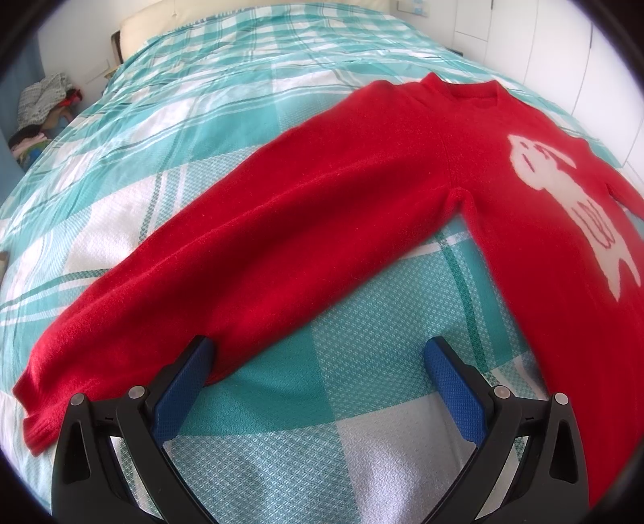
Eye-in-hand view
- camera range to the surface at column 387, row 233: 4.5 inches
- lens-to-surface at column 504, row 176 distance: 5.6 inches
- the surface at column 242, row 345 z-depth: 3.6 inches
- range the surface at column 183, row 233 to the surface at column 242, row 345: 2.7 inches
- distance the surface at column 387, row 233 to the surface at column 331, row 477: 4.1 inches
